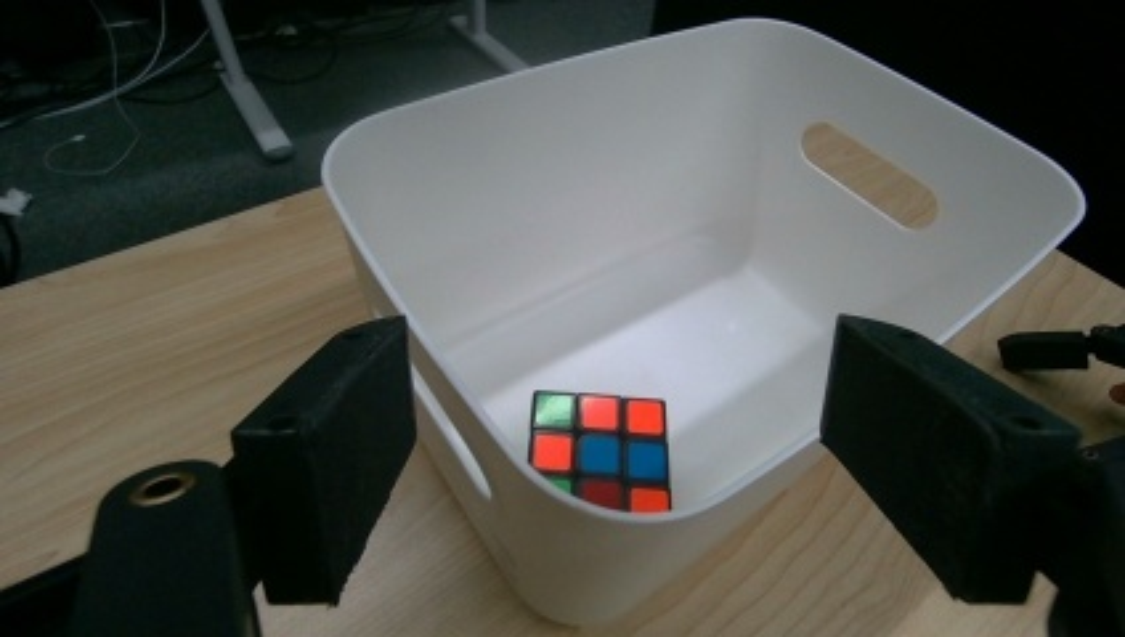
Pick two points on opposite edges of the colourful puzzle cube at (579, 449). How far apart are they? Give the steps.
True size ≈ 5.5 cm
Edges: (529, 447), (666, 455)
Size in the image = sqrt((666 - 529)^2 + (455 - 447)^2) = 137 px
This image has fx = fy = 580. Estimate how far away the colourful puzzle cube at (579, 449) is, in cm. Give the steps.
Depth = focal length * true size / size in the image = 580 * 5.5 / 137 = 23.3 cm
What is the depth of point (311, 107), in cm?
158.2
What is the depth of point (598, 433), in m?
0.235
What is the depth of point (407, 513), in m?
0.271
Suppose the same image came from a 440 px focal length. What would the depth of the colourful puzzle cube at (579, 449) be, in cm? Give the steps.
Depth = focal length * true size / size in the image = 440 * 5.5 / 137 = 17.7 cm
